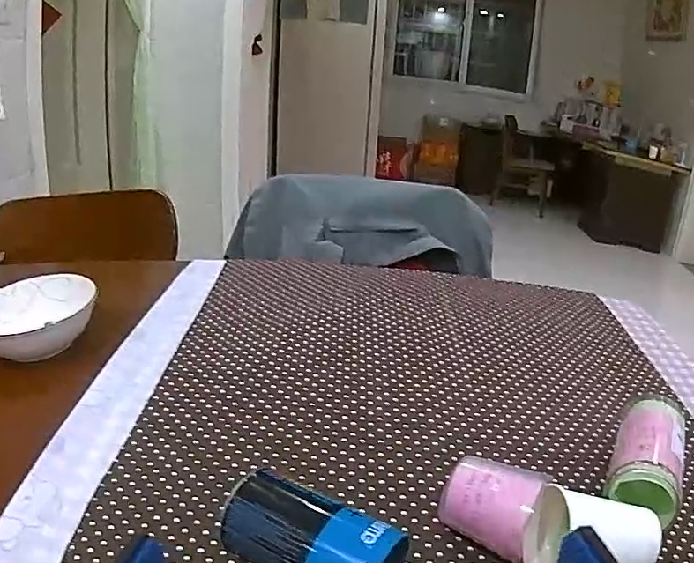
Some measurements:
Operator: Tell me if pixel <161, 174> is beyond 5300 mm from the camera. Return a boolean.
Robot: False
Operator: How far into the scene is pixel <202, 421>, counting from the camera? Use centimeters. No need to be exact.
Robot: 48 cm.
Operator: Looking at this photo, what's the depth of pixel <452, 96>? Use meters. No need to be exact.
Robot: Approximately 4.86 m.
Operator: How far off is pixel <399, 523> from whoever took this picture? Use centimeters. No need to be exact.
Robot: It's 38 cm away.
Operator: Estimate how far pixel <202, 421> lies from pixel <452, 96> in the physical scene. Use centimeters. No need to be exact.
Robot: Just about 489 cm.
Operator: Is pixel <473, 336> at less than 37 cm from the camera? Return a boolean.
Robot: False
